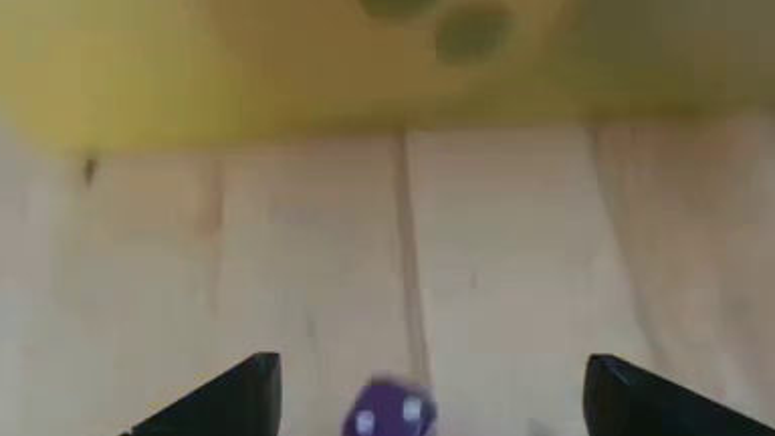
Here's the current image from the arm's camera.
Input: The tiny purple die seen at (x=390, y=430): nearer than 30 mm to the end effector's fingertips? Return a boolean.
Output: true
